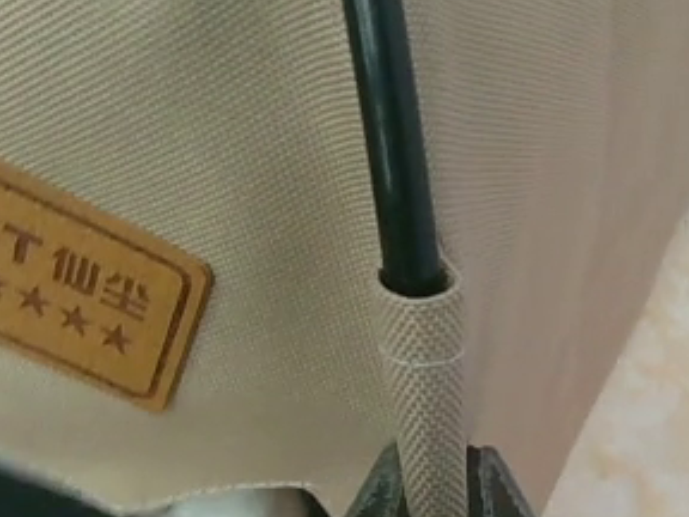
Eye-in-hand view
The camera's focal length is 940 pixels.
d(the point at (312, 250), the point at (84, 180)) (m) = 0.032
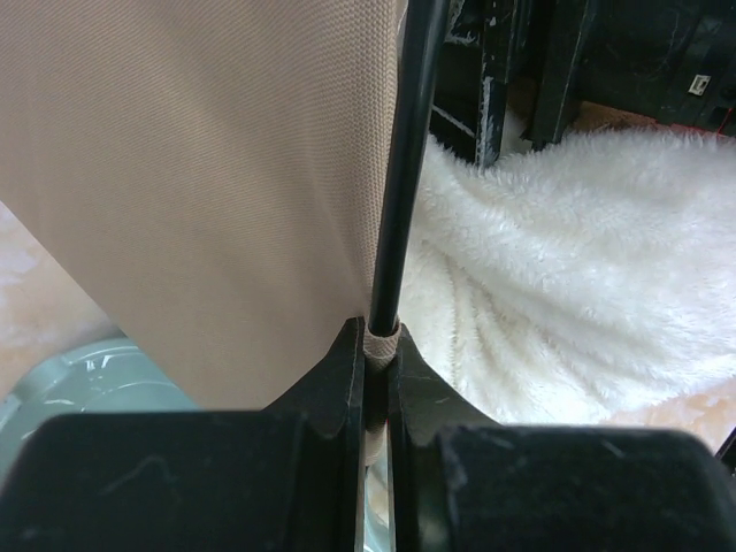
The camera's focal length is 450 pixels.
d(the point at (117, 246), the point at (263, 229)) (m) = 0.080
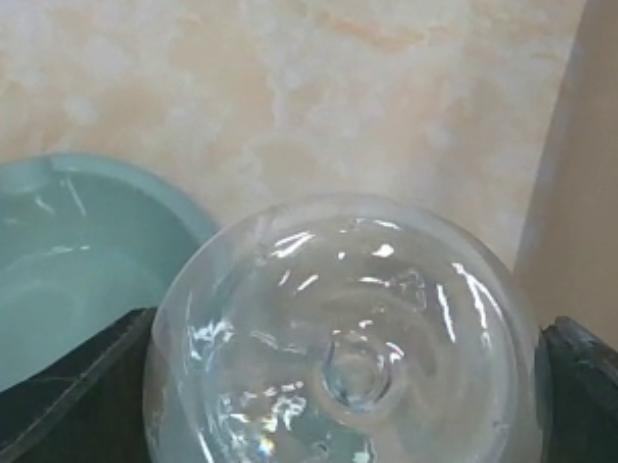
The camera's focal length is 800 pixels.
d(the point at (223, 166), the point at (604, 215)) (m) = 0.174
